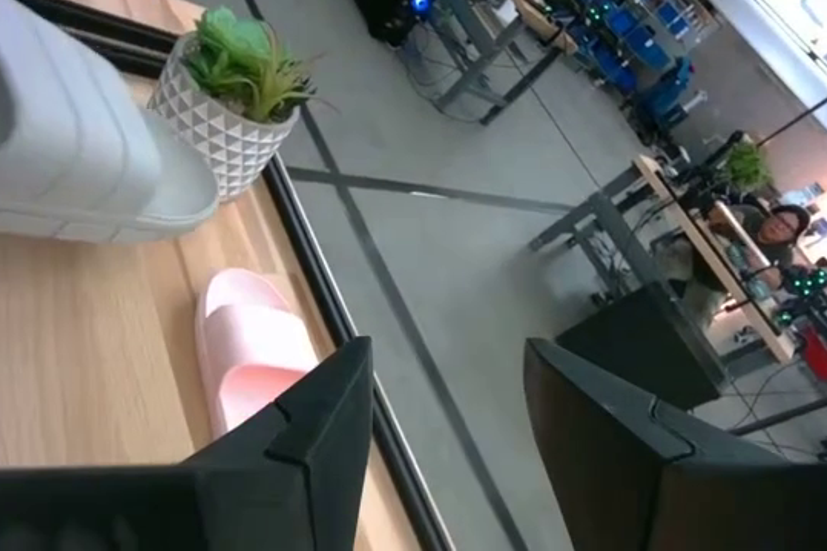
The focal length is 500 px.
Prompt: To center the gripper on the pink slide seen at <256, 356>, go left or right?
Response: Going by the photo, left.

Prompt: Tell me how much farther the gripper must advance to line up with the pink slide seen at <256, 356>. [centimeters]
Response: 26.2 centimeters in the pointing direction.

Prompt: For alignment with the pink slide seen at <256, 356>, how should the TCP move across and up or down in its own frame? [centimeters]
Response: Move 13.9 centimeters left and 15.4 centimeters down.

